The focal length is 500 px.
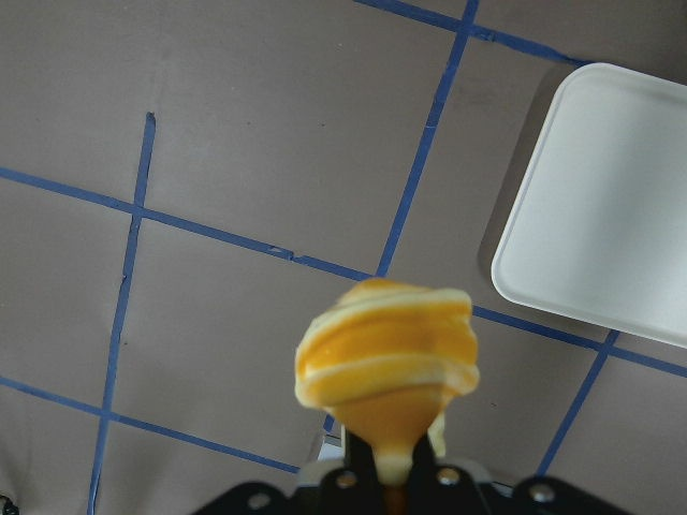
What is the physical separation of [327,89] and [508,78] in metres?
0.155

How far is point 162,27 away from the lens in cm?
43.2

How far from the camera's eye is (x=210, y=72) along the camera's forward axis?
0.440 m

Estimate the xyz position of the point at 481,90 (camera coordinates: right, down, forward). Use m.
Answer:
(0.117, -0.144, 0.430)

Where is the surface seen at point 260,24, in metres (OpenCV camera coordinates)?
(-0.073, -0.199, 0.426)

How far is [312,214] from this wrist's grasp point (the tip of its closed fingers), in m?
0.331

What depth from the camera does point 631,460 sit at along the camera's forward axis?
1.744ft

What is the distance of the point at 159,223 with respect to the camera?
486 millimetres

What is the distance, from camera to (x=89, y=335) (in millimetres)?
529

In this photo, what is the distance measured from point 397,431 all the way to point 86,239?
45.7cm

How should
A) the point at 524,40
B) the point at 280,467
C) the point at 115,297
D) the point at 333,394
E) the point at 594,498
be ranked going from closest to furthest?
the point at 594,498, the point at 333,394, the point at 524,40, the point at 115,297, the point at 280,467

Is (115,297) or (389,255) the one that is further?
(115,297)

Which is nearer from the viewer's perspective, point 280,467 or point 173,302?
point 173,302

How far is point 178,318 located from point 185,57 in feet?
0.830

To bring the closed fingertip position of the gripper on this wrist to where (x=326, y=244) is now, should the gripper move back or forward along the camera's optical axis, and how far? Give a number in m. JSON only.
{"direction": "forward", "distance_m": 0.321}

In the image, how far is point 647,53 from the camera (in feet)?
1.352

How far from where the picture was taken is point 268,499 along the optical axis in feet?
0.343

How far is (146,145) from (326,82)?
0.178 meters

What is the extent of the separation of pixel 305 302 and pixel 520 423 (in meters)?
0.261

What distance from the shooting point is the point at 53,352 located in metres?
0.539

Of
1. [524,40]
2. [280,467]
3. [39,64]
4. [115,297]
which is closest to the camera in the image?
[524,40]

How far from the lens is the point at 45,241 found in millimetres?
500

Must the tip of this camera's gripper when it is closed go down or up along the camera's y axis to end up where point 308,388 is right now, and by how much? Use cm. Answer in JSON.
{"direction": "up", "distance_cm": 1.9}

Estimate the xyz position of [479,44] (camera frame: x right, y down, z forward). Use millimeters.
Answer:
(112, -179, 419)

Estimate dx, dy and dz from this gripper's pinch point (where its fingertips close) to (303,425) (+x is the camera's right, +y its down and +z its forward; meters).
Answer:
(-0.058, 0.126, 0.385)

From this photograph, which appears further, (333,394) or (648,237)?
(648,237)

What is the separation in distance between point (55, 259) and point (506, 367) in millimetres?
471
